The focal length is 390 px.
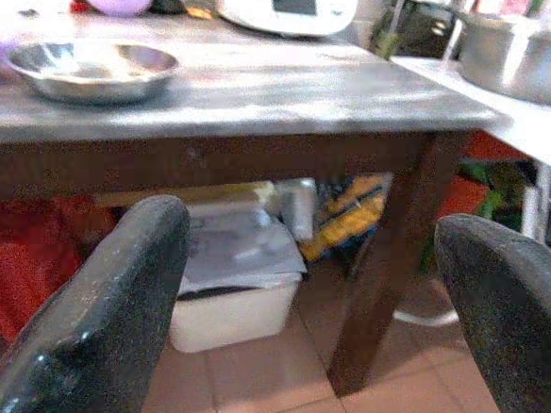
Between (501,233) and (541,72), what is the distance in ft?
2.08

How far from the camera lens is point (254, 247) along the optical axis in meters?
0.91

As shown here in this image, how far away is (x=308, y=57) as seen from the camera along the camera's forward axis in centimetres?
63.1

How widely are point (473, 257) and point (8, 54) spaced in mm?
426

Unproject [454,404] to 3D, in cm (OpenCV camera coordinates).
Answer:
(43.4, 48.2, 92.3)

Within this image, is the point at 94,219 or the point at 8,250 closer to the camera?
the point at 8,250

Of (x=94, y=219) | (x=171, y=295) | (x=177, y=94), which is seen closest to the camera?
(x=171, y=295)

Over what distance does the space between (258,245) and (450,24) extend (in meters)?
0.67

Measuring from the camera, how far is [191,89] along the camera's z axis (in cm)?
42.7

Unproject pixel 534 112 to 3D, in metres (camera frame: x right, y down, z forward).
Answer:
(0.381, -0.138, 0.548)

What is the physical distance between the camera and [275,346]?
3.307 ft

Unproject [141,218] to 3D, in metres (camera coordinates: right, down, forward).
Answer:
(-0.029, 0.003, 0.084)

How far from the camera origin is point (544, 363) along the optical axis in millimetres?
61

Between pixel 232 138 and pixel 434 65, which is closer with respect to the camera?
pixel 232 138

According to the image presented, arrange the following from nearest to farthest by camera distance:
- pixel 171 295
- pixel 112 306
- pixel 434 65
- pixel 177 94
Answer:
pixel 112 306, pixel 171 295, pixel 177 94, pixel 434 65

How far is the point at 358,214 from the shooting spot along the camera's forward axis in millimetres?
911

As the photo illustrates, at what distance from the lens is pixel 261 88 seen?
0.46 m

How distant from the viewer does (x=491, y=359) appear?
0.253 feet

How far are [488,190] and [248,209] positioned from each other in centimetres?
67.4

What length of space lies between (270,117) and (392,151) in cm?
20.4

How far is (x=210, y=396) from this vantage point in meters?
0.88

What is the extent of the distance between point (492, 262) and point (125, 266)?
0.07 meters

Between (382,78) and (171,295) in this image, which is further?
(382,78)
